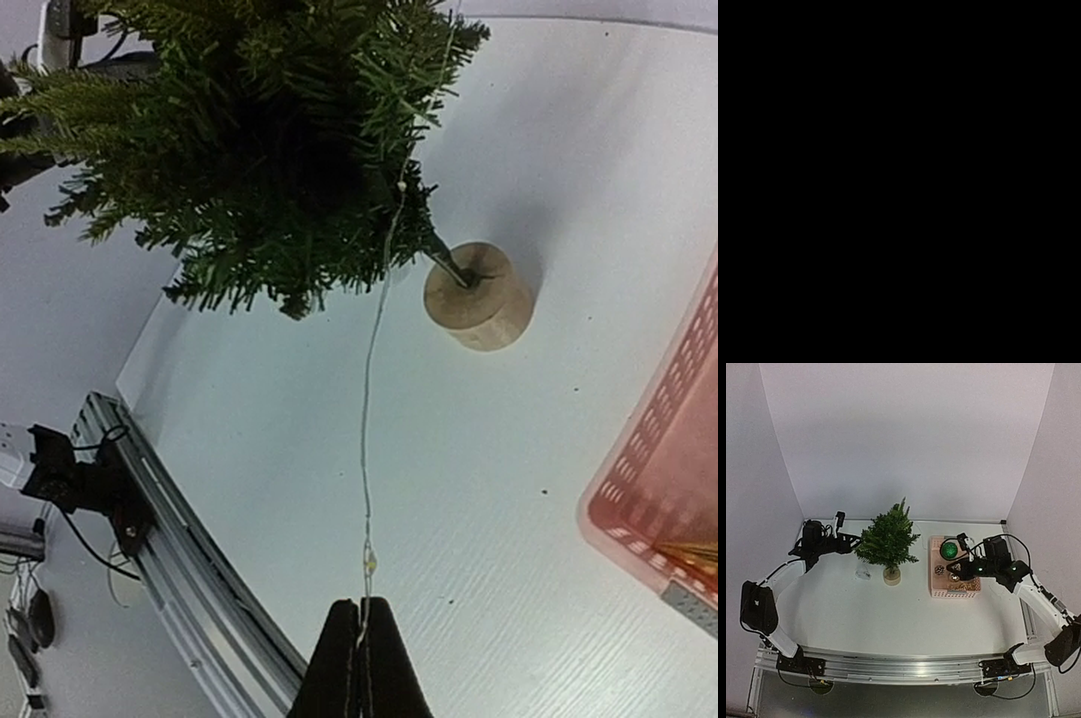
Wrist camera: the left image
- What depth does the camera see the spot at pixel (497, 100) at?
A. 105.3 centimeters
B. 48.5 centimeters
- B
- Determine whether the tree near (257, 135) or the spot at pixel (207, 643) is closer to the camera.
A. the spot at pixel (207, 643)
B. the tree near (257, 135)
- B
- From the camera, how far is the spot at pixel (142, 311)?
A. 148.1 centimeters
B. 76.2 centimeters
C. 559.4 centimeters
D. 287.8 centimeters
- B
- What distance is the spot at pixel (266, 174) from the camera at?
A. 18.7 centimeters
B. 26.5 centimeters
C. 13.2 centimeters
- A
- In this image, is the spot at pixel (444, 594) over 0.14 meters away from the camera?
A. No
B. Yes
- B
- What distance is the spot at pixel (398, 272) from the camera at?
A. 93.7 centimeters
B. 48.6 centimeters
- B
